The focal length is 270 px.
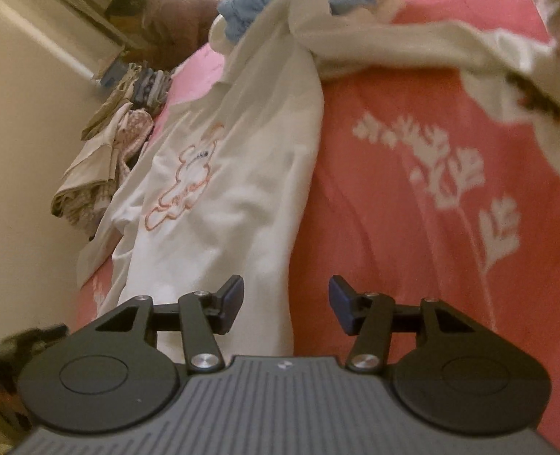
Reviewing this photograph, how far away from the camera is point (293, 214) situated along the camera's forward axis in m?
0.224

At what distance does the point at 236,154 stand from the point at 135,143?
411 mm

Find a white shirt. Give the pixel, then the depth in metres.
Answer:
(222, 196), 0.284 metres

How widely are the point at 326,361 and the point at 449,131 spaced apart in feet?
0.714

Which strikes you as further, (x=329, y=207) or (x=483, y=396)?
(x=329, y=207)

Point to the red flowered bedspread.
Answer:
(407, 230)

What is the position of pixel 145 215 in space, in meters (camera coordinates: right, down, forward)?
(-0.201, -0.019, 0.371)

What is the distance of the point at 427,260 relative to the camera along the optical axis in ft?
0.539

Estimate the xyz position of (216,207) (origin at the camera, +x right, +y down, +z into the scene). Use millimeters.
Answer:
(-67, -21, 281)

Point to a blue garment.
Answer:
(240, 11)

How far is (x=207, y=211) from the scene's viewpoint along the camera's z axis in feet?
0.939

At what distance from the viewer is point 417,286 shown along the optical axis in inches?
6.37

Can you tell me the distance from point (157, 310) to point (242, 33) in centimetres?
44.8

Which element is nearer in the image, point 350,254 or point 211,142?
point 350,254

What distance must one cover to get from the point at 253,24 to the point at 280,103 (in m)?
0.131

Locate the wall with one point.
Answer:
[26,138]

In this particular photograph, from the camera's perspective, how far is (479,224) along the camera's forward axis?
0.150 metres

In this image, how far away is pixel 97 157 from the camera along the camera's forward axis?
488 mm

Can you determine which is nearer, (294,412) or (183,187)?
(294,412)

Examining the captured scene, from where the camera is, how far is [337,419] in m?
0.041

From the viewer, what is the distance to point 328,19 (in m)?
0.250
